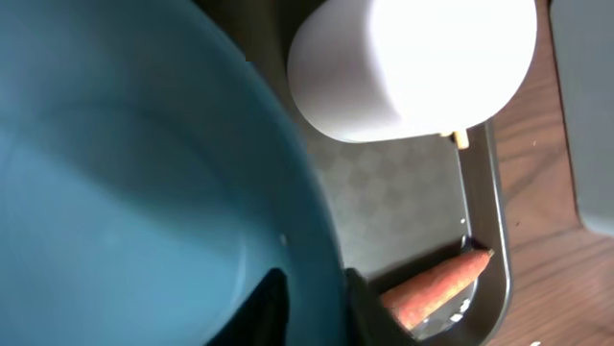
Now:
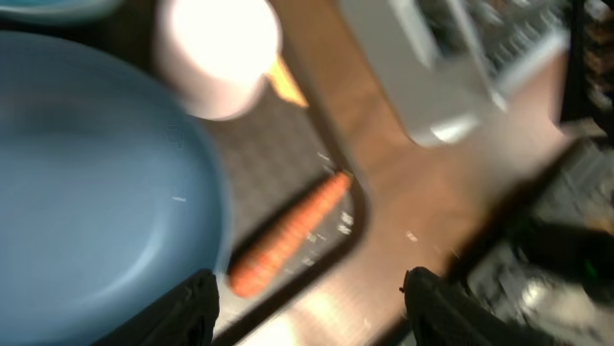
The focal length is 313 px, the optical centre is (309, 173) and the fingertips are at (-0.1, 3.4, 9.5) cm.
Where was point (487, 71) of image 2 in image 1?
out of view
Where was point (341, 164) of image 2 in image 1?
[485, 241]
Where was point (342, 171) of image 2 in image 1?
[486, 251]
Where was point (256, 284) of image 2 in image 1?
out of view
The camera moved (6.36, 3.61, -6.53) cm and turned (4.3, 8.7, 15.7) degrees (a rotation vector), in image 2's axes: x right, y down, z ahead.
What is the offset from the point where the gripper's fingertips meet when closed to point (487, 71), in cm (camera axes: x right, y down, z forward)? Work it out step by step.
In image 1: out of view, so can't triangulate
Depth ≈ 21.8 cm
Right of the camera ≈ 12.6 cm
Down from the camera ≈ -7.2 cm
Offset = (right, down, depth) - fingertips = (12.6, -7.2, 21.8) - (-0.1, 3.4, 9.5) = (12.7, -10.6, 12.3) cm
Between the fingers? no
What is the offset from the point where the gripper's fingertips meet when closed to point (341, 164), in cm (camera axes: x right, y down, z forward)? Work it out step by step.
In image 1: (485, 241)
Lens distortion: small
Without the rotation = (485, 241) rotated by (-4.3, -8.7, -15.7) degrees = (443, 219)
Shift in x = 443 - 341 = 102 px
Pixels from centre = 443 - 309 = 134 px
Depth = (focal length * move right - pixels from centre * move ahead) / shift = (313 * 6.36 - 134 * (-6.53)) / 102 = (1990.68 - (-875.02)) / 102 = 2865.7 / 102 = 28.1 cm
Right of the camera = (x - centre x) * depth / focal length = (341 - 309) * 28.1 / 313 = 2.9 cm
Down from the camera = (y - centre y) * depth / focal length = (164 - 173) * 28.1 / 313 = -0.8 cm
Offset = (right, down, depth) - fingertips = (2.9, -0.8, 28.1) - (-0.1, 3.4, 9.5) = (3.0, -4.2, 18.6) cm
Between the fingers? no
